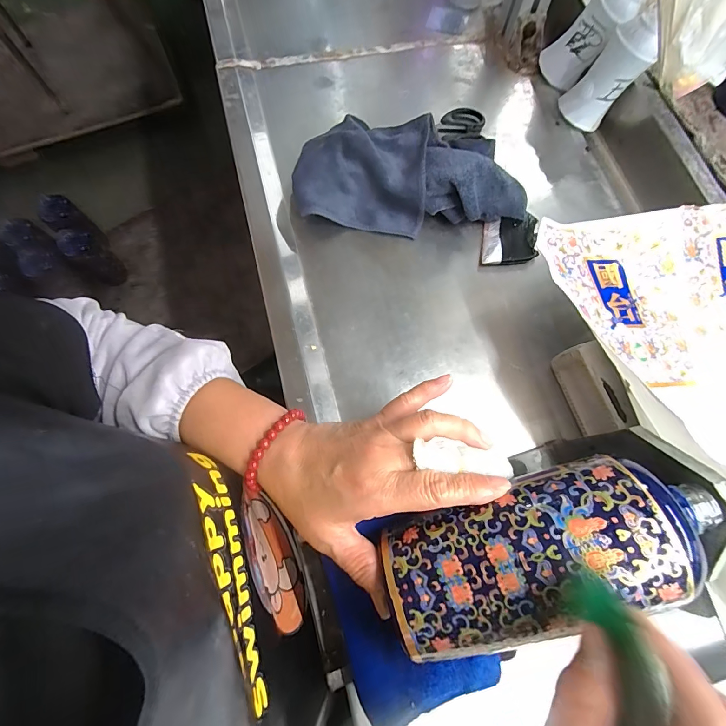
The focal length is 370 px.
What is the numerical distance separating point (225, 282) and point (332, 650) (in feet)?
3.067

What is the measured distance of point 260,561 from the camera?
0.282 meters

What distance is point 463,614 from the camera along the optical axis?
0.194 metres

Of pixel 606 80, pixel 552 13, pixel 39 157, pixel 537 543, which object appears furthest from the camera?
pixel 39 157

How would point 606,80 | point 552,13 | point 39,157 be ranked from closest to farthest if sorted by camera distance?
point 606,80 < point 552,13 < point 39,157

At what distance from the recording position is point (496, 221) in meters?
0.406

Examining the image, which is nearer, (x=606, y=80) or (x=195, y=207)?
(x=606, y=80)

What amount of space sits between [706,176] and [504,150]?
0.215 metres

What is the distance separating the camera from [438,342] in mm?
362

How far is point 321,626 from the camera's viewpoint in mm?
275

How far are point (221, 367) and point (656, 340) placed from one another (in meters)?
0.369

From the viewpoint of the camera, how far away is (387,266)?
0.390m

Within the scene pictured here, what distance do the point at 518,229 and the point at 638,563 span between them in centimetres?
33.5

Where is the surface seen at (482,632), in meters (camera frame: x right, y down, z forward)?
(0.062, 0.140, 0.193)

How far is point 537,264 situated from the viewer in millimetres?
404

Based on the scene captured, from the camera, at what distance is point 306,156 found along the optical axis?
0.395m

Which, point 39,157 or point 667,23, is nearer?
point 667,23

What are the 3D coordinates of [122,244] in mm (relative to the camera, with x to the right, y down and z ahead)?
(-680, -335, 1049)

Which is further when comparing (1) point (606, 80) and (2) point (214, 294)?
(2) point (214, 294)

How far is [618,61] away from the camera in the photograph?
411 mm

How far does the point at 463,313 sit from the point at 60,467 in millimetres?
330

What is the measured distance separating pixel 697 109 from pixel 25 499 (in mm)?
700

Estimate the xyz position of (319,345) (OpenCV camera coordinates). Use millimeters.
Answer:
(-42, -17, 362)
